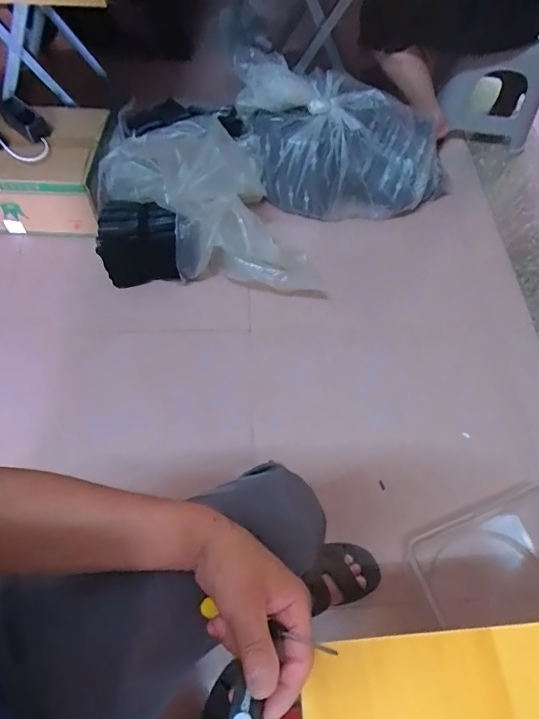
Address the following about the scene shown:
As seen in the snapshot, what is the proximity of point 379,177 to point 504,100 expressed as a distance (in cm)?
73.2

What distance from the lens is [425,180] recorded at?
1.279 meters

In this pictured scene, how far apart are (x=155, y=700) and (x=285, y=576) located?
0.208m

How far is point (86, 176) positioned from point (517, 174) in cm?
122.7

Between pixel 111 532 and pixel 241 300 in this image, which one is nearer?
pixel 111 532

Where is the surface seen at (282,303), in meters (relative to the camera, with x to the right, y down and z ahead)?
(0.032, -0.141, 1.183)

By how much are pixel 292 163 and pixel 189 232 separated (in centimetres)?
33.6

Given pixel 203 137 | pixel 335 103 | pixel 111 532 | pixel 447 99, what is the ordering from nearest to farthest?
1. pixel 111 532
2. pixel 203 137
3. pixel 335 103
4. pixel 447 99

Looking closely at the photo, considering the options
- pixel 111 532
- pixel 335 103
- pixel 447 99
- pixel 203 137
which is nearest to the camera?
pixel 111 532

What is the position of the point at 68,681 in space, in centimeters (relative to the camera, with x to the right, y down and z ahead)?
(-18.3, 29.4, 42.8)

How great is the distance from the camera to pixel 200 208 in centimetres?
106.2

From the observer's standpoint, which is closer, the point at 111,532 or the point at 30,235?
the point at 111,532

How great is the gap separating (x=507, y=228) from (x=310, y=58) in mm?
713

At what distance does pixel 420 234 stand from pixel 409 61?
1.421ft

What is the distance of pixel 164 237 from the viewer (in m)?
1.102

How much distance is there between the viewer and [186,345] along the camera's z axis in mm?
1111

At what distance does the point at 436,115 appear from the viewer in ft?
4.428

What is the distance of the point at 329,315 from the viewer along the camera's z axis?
1.154m

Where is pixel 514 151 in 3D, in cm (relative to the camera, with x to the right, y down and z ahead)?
(76.5, -65.1, 146.8)

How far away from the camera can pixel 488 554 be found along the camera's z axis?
907 millimetres

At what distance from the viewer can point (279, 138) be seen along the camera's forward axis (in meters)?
1.174

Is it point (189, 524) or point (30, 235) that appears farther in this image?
point (30, 235)

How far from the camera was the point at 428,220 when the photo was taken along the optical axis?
1.319 metres
